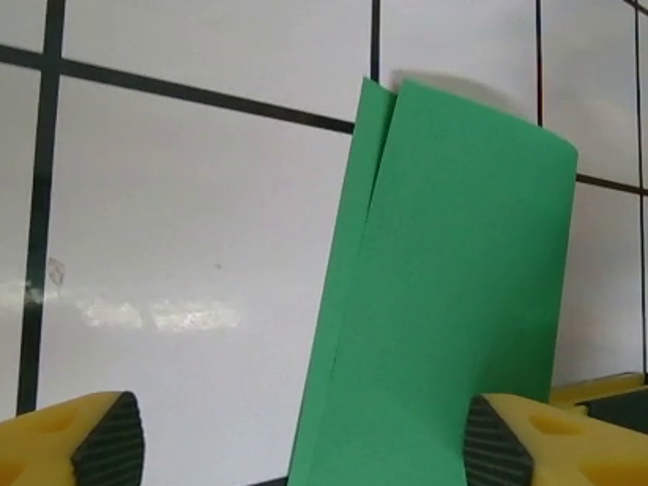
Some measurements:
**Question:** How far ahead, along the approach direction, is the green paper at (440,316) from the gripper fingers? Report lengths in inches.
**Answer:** 4.0 in

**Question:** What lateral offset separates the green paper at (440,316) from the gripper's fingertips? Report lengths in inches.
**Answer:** Right by 1.8 in

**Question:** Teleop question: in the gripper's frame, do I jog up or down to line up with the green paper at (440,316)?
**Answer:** Down

